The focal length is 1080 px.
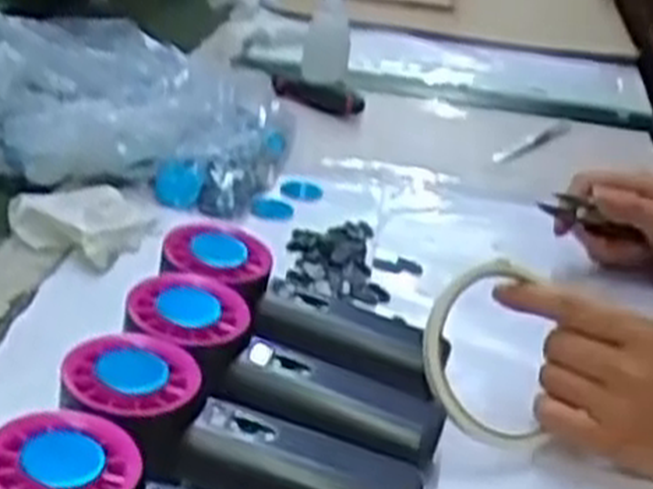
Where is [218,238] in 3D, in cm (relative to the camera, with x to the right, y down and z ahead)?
(-5.6, -0.3, 55.8)

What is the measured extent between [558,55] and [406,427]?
750 mm

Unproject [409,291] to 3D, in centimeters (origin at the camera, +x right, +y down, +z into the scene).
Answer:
(5.1, 2.9, 66.9)

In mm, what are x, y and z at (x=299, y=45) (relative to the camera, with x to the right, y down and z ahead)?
(-25, -187, 1014)

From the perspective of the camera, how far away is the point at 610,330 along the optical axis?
507 mm

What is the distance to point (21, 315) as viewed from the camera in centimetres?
57.9

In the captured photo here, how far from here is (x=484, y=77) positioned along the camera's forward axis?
3.650ft

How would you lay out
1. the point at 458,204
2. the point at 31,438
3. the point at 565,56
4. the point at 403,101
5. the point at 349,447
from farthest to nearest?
the point at 565,56, the point at 403,101, the point at 458,204, the point at 349,447, the point at 31,438

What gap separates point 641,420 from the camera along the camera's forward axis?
492mm

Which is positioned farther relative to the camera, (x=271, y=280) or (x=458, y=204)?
(x=458, y=204)

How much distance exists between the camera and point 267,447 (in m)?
0.452

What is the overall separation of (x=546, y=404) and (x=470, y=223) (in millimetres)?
239

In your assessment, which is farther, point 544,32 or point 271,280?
point 544,32

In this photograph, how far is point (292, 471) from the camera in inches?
17.66

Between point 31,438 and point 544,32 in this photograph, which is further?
point 544,32

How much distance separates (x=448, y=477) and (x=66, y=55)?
0.436 meters

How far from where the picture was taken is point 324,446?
452 mm

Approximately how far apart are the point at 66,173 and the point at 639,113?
21.94 inches

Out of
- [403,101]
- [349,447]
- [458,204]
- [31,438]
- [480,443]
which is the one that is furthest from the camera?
[403,101]

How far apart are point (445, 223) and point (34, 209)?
0.888 ft

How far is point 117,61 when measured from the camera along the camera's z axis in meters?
0.820

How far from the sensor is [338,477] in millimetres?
445

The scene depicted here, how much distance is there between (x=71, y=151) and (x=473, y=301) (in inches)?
11.38
